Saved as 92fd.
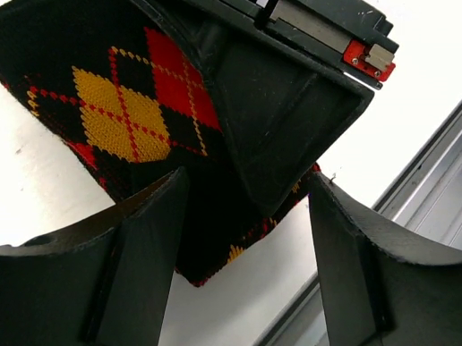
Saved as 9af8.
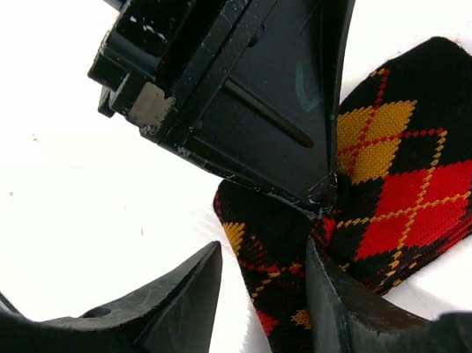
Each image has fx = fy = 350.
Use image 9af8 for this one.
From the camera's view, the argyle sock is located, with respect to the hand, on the right.
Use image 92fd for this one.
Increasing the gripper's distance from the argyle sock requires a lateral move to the right.
